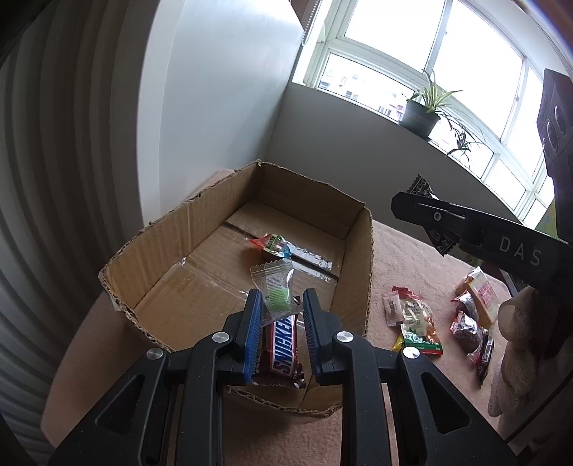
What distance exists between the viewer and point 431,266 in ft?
1.122

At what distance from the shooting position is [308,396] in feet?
0.436

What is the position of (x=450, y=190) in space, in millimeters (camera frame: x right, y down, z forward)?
(701, -198, 706)

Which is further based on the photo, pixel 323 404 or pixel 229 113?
pixel 229 113

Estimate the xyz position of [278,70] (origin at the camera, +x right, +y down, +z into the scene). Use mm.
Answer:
(-9, -452, 469)

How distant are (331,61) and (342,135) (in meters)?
0.905

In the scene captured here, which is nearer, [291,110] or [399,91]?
[291,110]

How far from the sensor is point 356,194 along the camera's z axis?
32.12 inches

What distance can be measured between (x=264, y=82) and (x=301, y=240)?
0.391 metres

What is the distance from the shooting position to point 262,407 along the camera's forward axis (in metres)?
0.088

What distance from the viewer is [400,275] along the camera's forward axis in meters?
0.293

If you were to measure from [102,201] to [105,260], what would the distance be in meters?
0.131

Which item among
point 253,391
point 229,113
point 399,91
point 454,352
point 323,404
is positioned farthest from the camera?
point 399,91

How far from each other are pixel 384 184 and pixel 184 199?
725 millimetres

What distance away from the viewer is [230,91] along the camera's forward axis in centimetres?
29.3

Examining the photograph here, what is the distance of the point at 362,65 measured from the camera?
1060 mm

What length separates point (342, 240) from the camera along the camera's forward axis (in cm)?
30.9

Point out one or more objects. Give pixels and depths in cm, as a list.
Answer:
- small jelly cup (273, 246): 23.1 cm
- green sweet (275, 290): 12.4 cm
- open cardboard box (171, 237): 17.5 cm
- potted plant (420, 111): 57.7 cm
